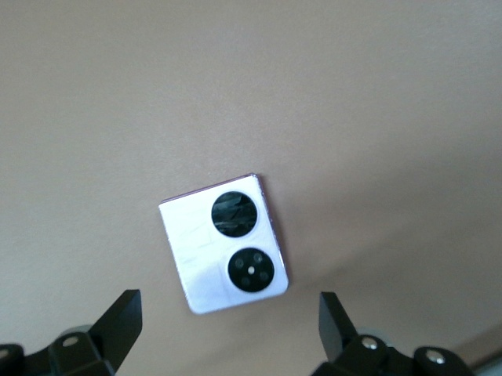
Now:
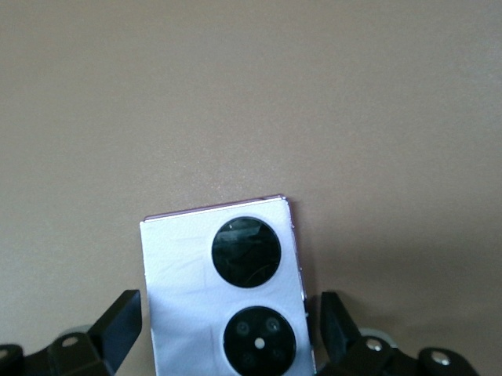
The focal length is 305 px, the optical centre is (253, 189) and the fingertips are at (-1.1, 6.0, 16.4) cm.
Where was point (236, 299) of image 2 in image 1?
[232, 245]
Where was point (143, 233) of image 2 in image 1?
[162, 212]
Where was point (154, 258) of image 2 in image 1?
[174, 228]
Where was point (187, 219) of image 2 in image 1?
[191, 198]
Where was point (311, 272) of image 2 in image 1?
[280, 221]
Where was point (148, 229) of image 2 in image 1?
[165, 209]
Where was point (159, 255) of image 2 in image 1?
[177, 225]
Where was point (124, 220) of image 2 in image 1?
[145, 205]
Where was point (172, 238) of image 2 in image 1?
[183, 212]
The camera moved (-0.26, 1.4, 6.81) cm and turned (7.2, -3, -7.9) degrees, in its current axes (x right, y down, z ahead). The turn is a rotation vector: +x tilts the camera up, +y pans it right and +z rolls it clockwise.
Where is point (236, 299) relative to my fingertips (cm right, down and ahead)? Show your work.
Match in image 1: (232, 245)
Lens distortion: small
With the camera's turn undone = (232, 245) rotated by (-7.2, 3, 7.9) degrees = (237, 283)
Shift in y = 283 - 299 = -16 px
Pixels from centre = 283 - 189 = 94 px
Depth = (focal length * move down - pixels from centre * move ahead) / shift = (305 * 1.4 - 94 * 6.81) / (-16) = (427 - 640.14) / (-16) = -213.14 / (-16) = 13.3 cm
Right of the camera = (x - centre x) * depth / focal length = (236 - 253) * 13.3 / 305 = -0.7 cm
Down from the camera = (y - centre y) * depth / focal length = (299 - 189) * 13.3 / 305 = 4.8 cm
From the fingertips = (right, down, depth) - fingertips = (-0.7, 4.8, 13.3) - (-1.1, 6.0, 16.4) = (0.4, -1.2, -3.1) cm
Between the fingers? maybe
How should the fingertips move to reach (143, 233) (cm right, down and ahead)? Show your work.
Match in image 1: (162, 212)
Lens distortion: small
With the camera's turn undone = (162, 212) rotated by (-7.2, 3, 7.9) degrees = (173, 239)
Shift in x = 173 - 143 = 30 px
Pixels from centre = 173 - 253 = -80 px
Depth = (focal length * move right - pixels from centre * move ahead) / shift = (305 * (-0.26) - (-80) * 6.81) / 30 = (-79.3 - (-544.8)) / 30 = 465.5 / 30 = 15.5 cm
Right of the camera = (x - centre x) * depth / focal length = (143 - 253) * 15.5 / 305 = -5.6 cm
Down from the camera = (y - centre y) * depth / focal length = (233 - 189) * 15.5 / 305 = 2.2 cm
From the fingertips = (right, down, depth) - fingertips = (-5.6, 2.2, 15.5) - (-1.1, 6.0, 16.4) = (-4.5, -3.8, -0.9) cm
Between the fingers? no
